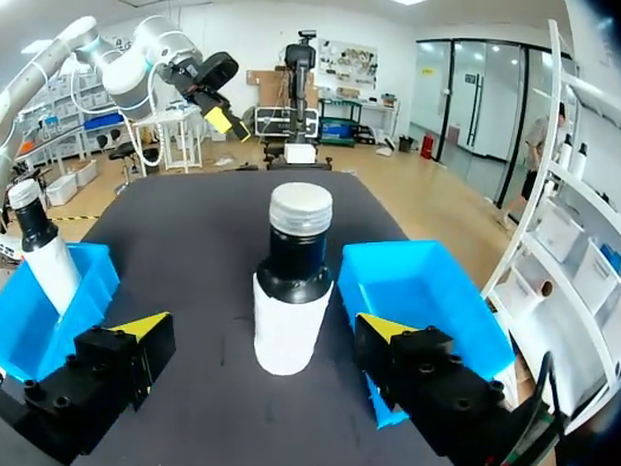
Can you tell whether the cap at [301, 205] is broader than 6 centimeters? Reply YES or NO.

NO

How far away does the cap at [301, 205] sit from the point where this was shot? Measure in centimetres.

14.9 centimeters

